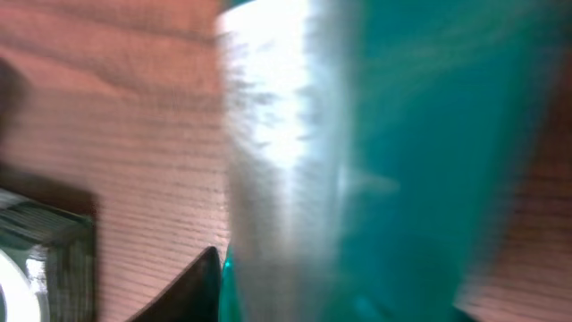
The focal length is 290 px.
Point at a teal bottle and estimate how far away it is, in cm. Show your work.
Location: (386, 90)
Edges: (231, 161), (521, 161)
Apparent span = 521 - 231 = 290 px
Physical span ≈ 8.6 cm
Depth = focal length · physical span / apparent span = 290 · 8.6 / 290 = 8.6 cm
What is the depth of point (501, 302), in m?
0.09
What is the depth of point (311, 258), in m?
0.10
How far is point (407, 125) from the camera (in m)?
0.08
